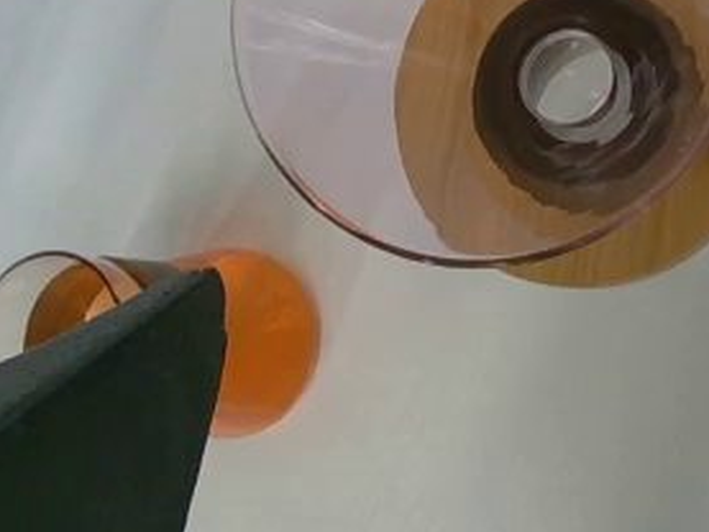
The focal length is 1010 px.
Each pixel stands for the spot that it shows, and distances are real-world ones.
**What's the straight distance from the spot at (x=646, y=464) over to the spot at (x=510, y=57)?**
0.200m.

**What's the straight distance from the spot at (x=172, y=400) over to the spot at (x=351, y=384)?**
0.349m.

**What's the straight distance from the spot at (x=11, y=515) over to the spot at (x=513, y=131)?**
0.227m.

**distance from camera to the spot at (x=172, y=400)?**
0.134m.

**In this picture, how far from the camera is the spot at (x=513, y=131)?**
0.300m.

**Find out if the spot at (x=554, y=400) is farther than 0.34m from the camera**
Yep.

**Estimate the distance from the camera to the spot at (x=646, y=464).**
0.415m.

